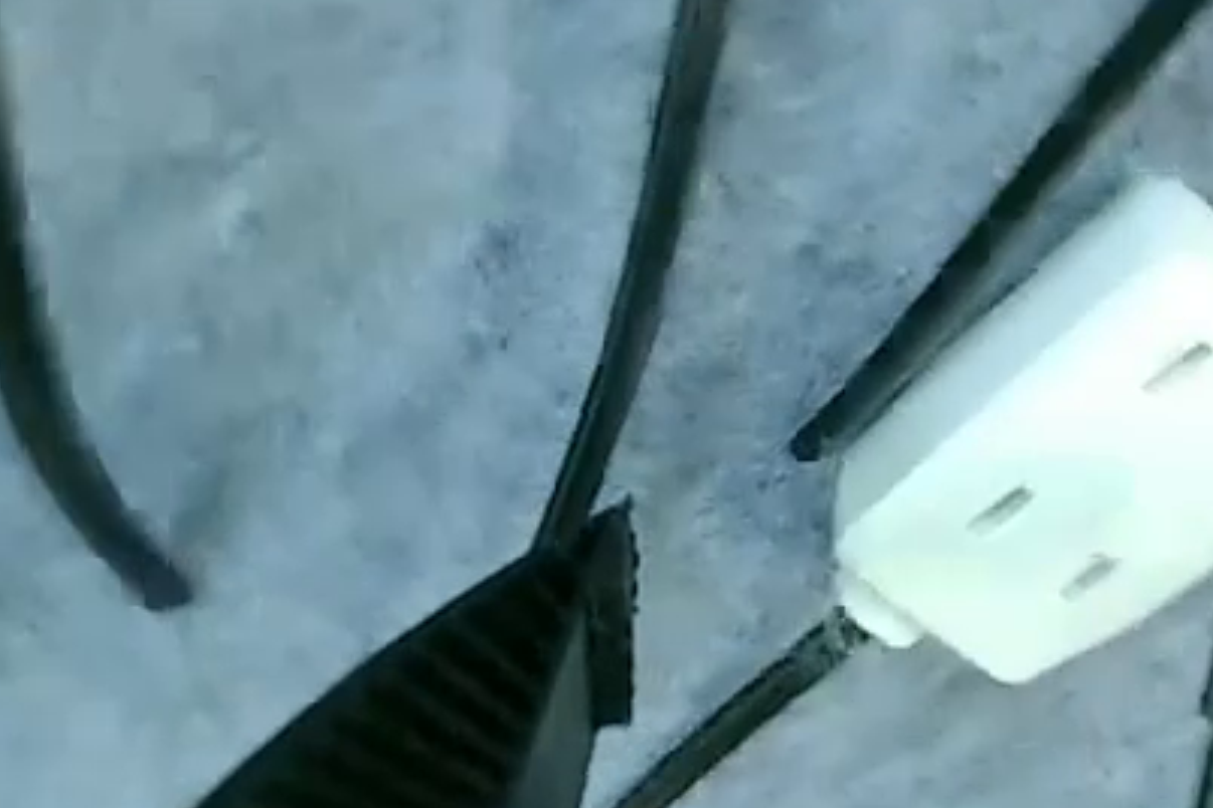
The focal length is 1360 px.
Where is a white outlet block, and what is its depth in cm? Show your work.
Position in the image: (1111, 429)
Opposite edges: (972, 330), (1196, 582)
Apparent size = √((1196 − 972)² + (582 − 330)²) = 337 px
Physical size ≈ 3.7 cm
Depth = focal length × physical size ÷ apparent size = 1360 × 3.7 ÷ 337 = 14.9 cm
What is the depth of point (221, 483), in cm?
14.9
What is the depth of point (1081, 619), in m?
0.152
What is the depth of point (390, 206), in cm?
13.5
